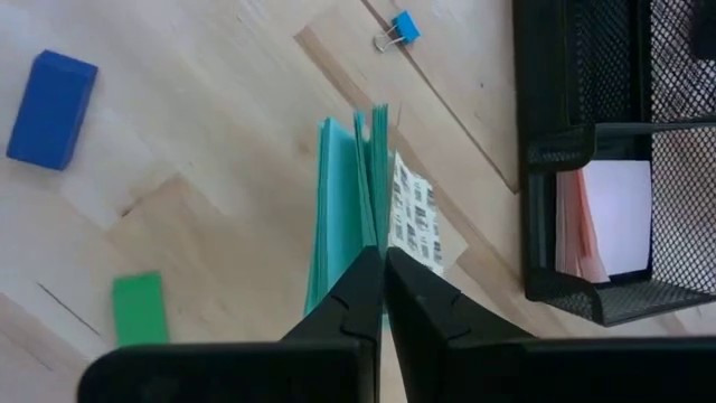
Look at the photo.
Prompt: Locate the blue binder clip with one point.
Response: <398, 31>

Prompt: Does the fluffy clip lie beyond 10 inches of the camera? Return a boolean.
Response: No fluffy clip visible.

Prompt: i need the depth for the spot at <145, 118>
Response: Around 6.8 inches.

Prompt: So how far away from us is the spot at <169, 142> in this picture?
Response: Around 6.9 inches.

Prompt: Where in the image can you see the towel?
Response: Not in view.

